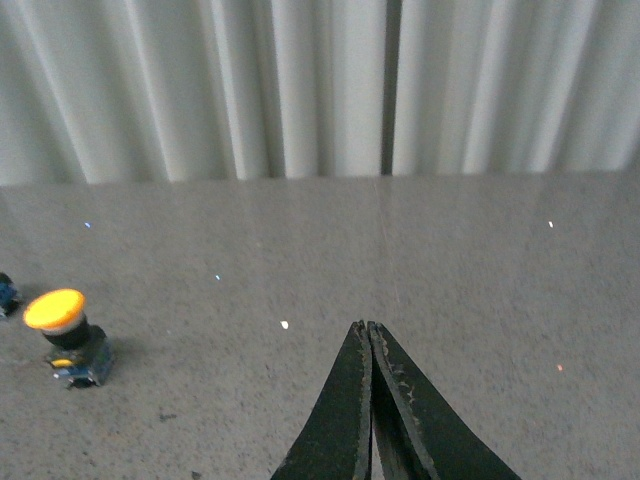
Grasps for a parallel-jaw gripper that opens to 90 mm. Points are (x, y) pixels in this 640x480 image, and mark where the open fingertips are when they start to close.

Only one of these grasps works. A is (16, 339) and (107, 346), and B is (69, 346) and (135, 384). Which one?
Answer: A

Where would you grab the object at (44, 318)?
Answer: [[24, 355], [109, 315]]

